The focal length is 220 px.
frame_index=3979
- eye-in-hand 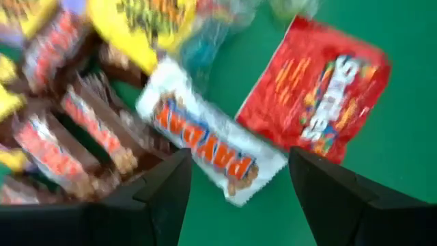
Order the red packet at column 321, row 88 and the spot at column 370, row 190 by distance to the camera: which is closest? the spot at column 370, row 190
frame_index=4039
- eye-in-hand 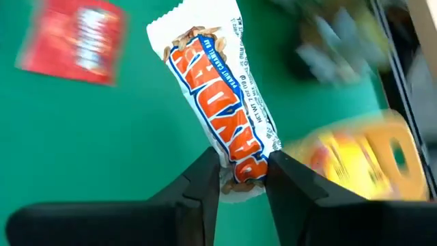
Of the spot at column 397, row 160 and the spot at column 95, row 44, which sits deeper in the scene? the spot at column 397, row 160
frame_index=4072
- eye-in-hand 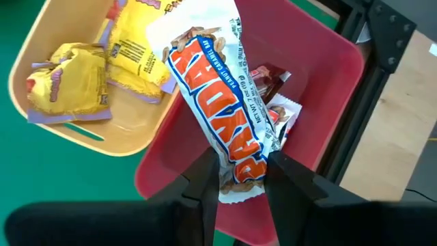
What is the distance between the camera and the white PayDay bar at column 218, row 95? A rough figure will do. 10 centimetres
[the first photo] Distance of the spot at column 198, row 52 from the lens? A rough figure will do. 15 centimetres
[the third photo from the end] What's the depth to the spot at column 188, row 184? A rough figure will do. 10 centimetres
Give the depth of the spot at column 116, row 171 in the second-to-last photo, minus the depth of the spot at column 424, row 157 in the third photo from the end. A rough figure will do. 7 centimetres
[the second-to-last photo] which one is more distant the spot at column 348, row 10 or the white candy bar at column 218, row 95 the spot at column 348, row 10
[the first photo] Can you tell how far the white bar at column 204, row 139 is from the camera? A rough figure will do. 14 centimetres
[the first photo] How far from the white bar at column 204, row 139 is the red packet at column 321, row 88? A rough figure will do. 8 centimetres
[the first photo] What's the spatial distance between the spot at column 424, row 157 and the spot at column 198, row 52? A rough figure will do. 16 centimetres
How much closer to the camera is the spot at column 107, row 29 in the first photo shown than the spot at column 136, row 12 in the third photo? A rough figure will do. 5 centimetres
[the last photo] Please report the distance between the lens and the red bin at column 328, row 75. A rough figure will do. 22 centimetres
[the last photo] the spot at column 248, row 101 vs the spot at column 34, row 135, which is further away the spot at column 34, row 135
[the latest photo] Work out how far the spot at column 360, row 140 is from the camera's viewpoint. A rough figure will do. 26 centimetres
